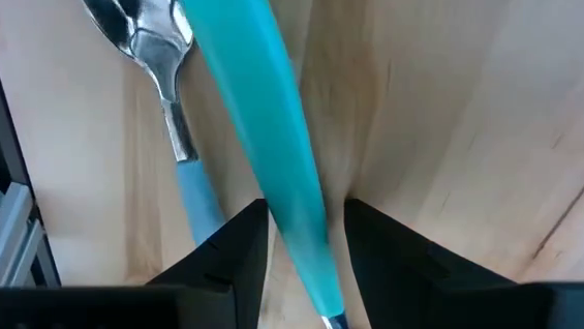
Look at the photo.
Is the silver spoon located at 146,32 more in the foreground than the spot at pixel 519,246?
yes
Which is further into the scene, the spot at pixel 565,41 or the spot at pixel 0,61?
the spot at pixel 0,61
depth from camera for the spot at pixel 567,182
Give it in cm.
Its depth is about 9.2 centimetres.
